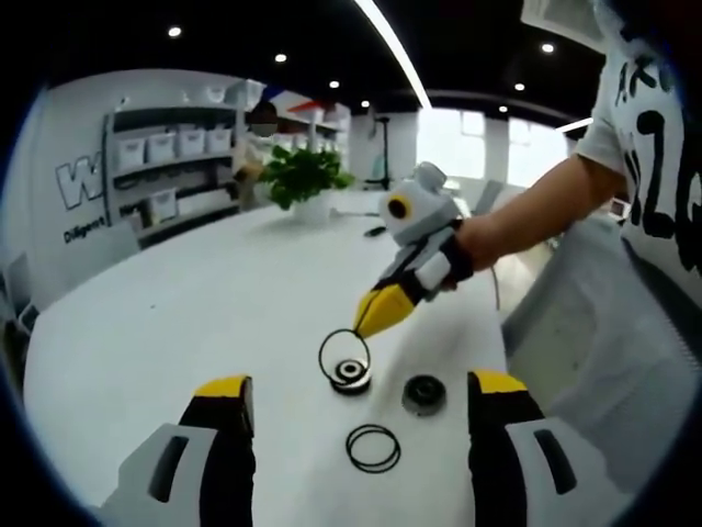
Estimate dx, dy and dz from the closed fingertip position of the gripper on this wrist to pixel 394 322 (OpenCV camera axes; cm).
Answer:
(2.7, -1.5, 6.9)

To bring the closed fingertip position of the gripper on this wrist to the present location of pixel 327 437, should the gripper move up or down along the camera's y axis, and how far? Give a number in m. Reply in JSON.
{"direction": "down", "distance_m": 0.090}

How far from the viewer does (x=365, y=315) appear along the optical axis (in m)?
0.186

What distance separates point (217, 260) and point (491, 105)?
5605 millimetres

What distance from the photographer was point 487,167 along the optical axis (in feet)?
13.275

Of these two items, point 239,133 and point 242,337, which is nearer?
point 242,337

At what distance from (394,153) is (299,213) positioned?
4573mm

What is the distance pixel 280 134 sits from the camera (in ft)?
9.122

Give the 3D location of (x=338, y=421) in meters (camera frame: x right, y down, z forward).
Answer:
(-0.017, 0.141, 0.182)

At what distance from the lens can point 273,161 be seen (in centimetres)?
76.6

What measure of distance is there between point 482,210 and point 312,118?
316.2cm

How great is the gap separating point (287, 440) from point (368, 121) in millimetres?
5450

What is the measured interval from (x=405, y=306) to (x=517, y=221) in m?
0.185

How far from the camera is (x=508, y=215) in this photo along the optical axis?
9.37 inches

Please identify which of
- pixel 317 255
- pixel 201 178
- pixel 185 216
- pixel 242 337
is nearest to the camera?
pixel 242 337

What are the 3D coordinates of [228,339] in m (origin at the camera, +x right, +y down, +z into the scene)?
(-0.177, 0.098, 0.277)

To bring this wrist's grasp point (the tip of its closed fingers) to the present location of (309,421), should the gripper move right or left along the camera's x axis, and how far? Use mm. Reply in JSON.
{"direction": "left", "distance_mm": 47}

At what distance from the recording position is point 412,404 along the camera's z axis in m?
0.184

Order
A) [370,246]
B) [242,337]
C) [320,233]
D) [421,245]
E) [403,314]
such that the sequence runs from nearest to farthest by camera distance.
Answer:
[403,314] → [421,245] → [242,337] → [370,246] → [320,233]

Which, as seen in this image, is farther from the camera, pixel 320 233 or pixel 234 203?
pixel 234 203

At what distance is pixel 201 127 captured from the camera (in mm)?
1858

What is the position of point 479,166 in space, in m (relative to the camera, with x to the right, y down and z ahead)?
(2.599, -2.161, 4.105)

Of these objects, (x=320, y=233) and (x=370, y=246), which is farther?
(x=320, y=233)

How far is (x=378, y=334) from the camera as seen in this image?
29.7 cm

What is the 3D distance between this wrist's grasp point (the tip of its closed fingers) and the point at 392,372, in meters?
0.139

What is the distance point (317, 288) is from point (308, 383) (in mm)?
210

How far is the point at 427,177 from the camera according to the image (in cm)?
22.9
